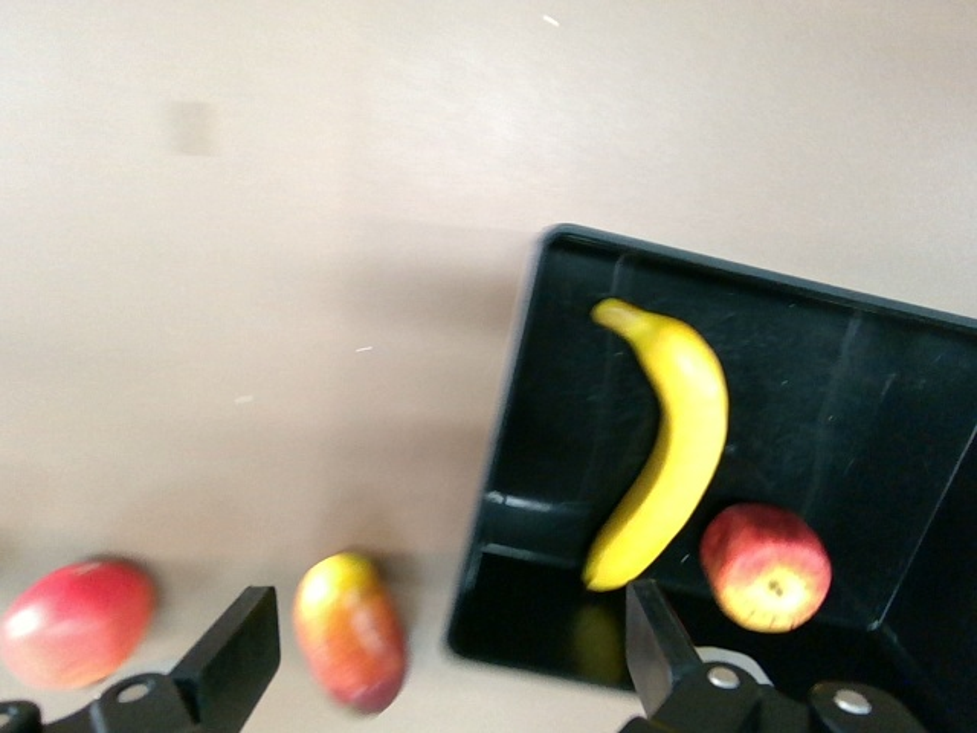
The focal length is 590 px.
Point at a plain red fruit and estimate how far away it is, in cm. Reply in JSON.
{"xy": [77, 619], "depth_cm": 37.6}
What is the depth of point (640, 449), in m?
0.394
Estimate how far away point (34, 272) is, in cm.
37.2
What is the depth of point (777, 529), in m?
0.357
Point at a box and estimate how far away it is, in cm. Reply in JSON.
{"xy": [855, 351], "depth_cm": 36.8}
